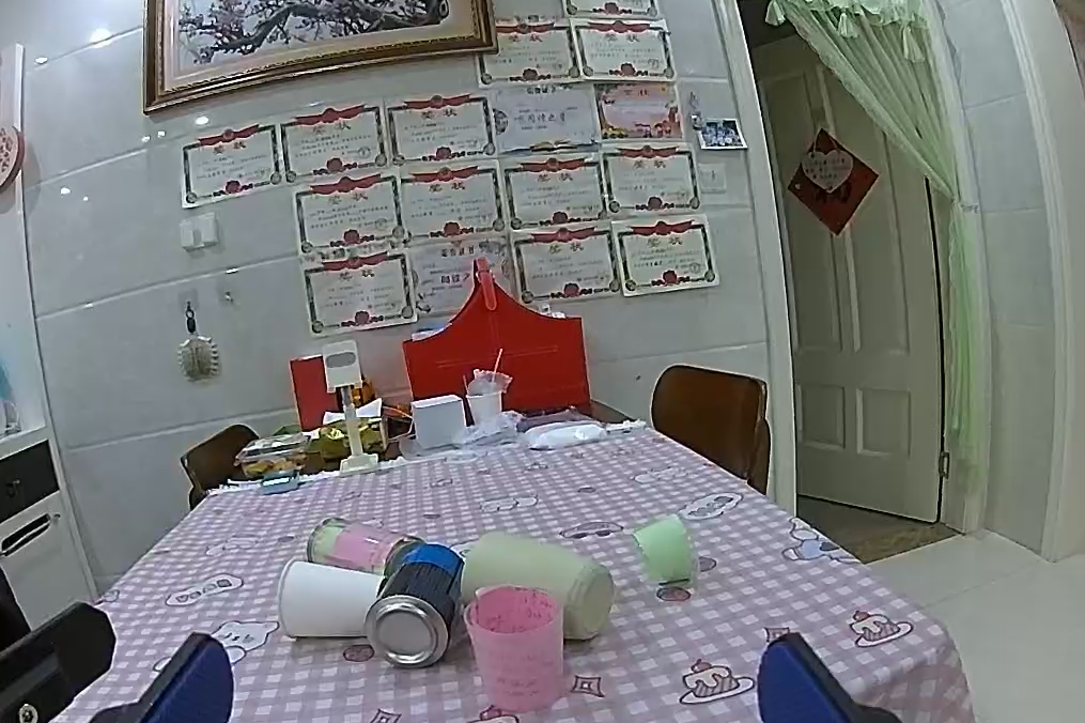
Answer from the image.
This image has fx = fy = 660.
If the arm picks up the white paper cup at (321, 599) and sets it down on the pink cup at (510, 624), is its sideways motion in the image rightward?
Yes.

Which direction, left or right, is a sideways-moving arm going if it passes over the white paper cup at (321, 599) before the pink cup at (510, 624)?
Right.

